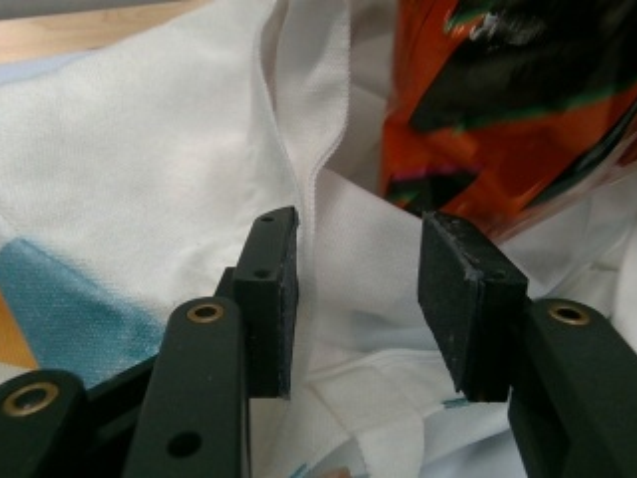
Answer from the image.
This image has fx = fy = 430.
depth to the spot at (x=484, y=297): 73 mm
depth at the spot at (x=36, y=40): 326 mm
range to the spot at (x=492, y=319): 74 mm
measured depth of the spot at (x=190, y=355): 61 mm
